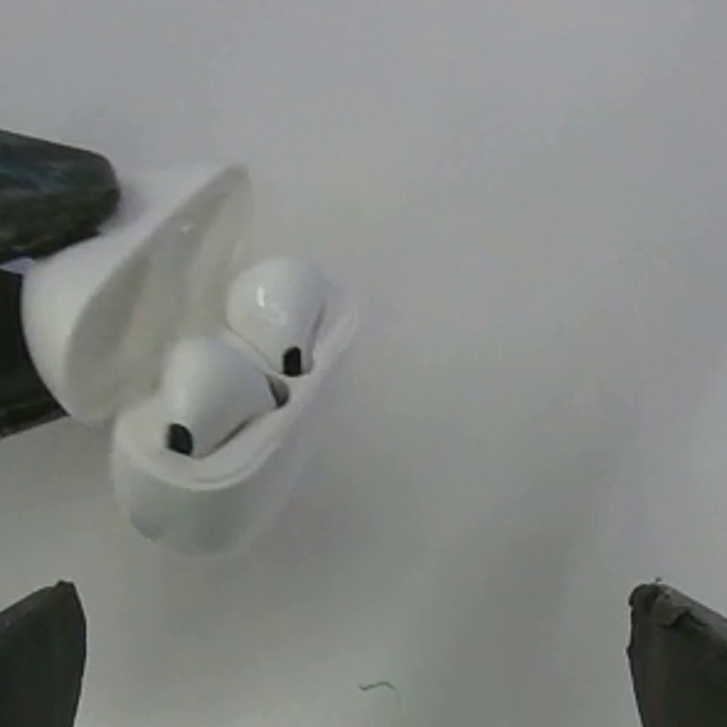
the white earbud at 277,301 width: 0.5 inches
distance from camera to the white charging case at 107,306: 4.6 inches
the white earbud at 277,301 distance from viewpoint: 5.2 inches
